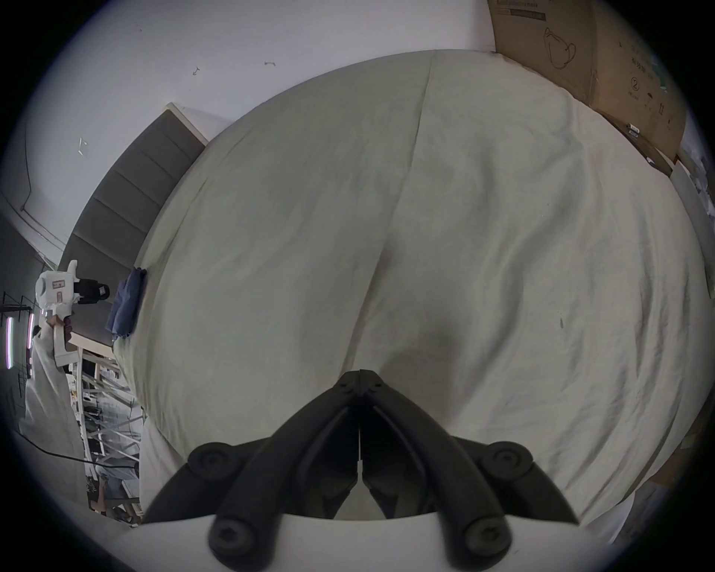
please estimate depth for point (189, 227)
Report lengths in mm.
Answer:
~310 millimeters.
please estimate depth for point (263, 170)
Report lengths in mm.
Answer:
~270 millimeters.
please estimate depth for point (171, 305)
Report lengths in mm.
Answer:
~234 millimeters.
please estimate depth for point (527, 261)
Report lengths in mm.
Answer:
~108 millimeters.
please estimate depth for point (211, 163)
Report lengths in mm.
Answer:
~462 millimeters.
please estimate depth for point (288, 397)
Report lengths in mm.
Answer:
~129 millimeters.
